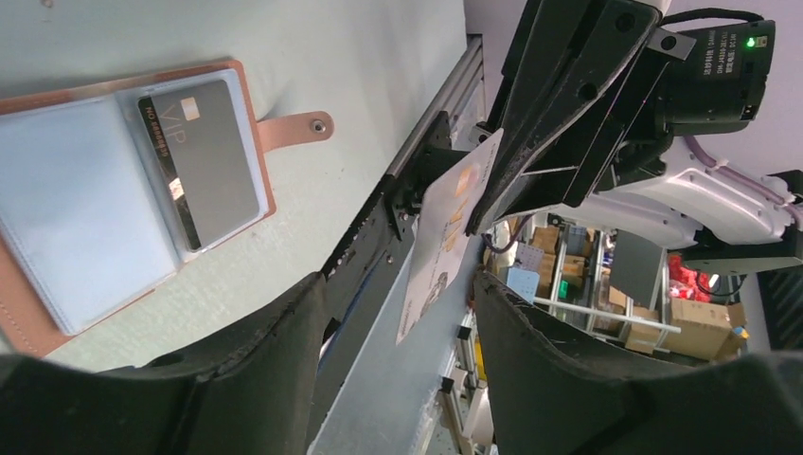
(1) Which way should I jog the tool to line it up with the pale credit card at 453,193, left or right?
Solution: right
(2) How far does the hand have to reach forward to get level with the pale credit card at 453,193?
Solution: 0.022 meters
